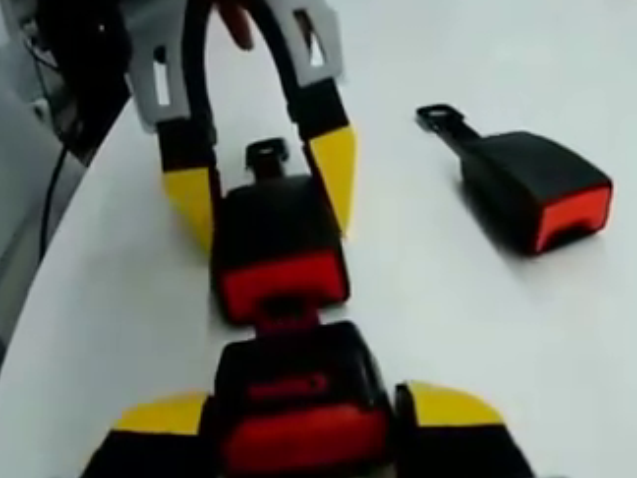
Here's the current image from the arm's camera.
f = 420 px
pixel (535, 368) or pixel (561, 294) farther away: pixel (561, 294)
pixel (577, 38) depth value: 41.4cm
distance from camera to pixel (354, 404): 10.4cm
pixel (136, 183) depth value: 26.7cm
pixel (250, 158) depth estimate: 26.1cm
